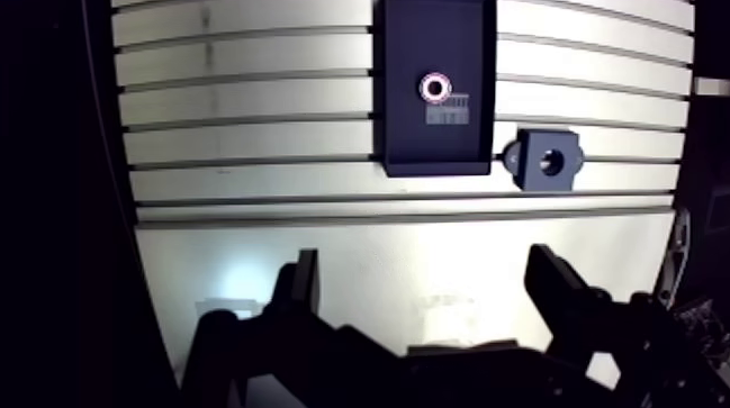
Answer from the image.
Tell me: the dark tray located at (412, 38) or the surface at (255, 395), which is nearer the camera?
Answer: The dark tray located at (412, 38)
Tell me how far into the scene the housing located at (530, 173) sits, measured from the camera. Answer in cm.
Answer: 50 cm
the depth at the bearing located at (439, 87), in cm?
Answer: 47 cm
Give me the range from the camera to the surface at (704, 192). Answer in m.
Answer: 1.68 m
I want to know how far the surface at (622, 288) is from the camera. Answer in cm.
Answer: 60 cm
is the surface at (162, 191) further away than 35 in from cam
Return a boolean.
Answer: False
